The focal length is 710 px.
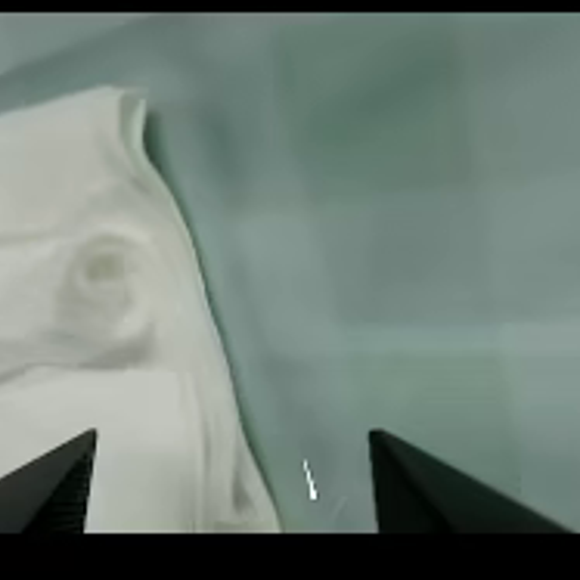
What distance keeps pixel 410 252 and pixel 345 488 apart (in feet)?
0.295

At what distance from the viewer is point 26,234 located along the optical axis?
0.810 feet

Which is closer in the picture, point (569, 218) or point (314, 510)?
point (569, 218)

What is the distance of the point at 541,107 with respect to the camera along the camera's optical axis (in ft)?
0.533

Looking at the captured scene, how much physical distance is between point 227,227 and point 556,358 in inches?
3.77

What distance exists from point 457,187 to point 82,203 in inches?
4.72

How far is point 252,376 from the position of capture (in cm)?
23.2

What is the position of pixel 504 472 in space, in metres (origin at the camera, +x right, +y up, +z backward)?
(0.061, -0.052, -0.207)

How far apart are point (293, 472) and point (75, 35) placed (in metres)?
0.156

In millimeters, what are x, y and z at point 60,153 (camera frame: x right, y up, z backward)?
(-74, 44, -224)

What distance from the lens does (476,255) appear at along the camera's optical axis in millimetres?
183

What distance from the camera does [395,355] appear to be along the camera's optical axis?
0.675 ft

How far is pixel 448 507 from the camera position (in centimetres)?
14.9

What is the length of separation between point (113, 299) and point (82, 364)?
0.124ft

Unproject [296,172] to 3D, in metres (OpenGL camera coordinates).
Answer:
(0.002, 0.031, -0.191)

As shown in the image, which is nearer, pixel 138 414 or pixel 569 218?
pixel 569 218

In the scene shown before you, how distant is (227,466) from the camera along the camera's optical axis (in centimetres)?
25.3

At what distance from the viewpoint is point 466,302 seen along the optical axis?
7.47 inches

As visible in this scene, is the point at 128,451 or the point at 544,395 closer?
the point at 544,395

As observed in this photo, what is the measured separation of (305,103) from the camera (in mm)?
184

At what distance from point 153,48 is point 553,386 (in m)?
0.139
